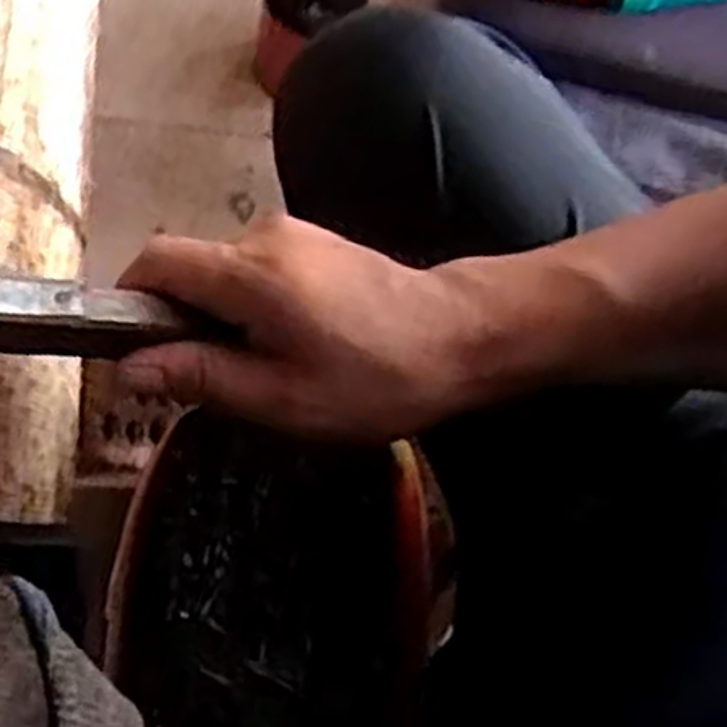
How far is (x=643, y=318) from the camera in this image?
1.408 ft

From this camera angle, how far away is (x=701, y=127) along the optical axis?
78.5 centimetres

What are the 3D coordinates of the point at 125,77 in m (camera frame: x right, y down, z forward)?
(-0.212, -0.255, 0.976)

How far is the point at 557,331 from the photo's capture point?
1.390 ft

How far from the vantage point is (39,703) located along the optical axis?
290 millimetres

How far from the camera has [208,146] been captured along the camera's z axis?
971 millimetres

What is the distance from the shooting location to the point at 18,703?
28.4 centimetres

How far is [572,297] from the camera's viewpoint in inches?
16.60

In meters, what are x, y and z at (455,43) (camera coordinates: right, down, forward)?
(0.046, -0.166, 0.583)

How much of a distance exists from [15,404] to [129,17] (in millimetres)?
629

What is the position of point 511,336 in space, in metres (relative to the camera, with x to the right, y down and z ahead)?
(0.053, -0.010, 0.418)

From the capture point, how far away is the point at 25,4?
0.466 meters

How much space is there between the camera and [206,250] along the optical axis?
0.386 metres

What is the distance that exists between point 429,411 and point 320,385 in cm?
4.2
